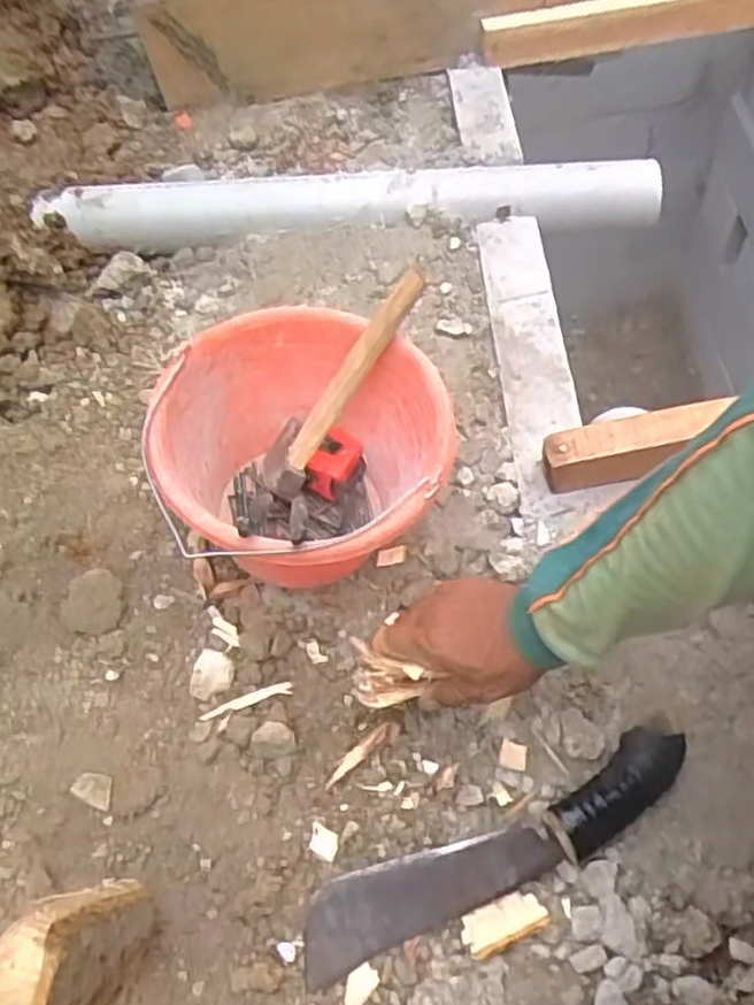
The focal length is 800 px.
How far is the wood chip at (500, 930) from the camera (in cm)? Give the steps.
Endpoints: (463, 945), (538, 902)
True span ≈ 6.4 cm
Span in the image = √((538 - 463)² + (945 - 902)²) = 86 px
Depth = focal length × true span / span in the image = 800 × 6.4 / 86 = 59.5 cm
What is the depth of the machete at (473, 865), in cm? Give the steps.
Endpoints: (304, 948), (685, 755)
True span ≈ 31.9 cm
Span in the image = √((685 - 304)² + (948 - 755)²) = 427 px
Depth = focal length × true span / span in the image = 800 × 31.9 / 427 = 59.8 cm
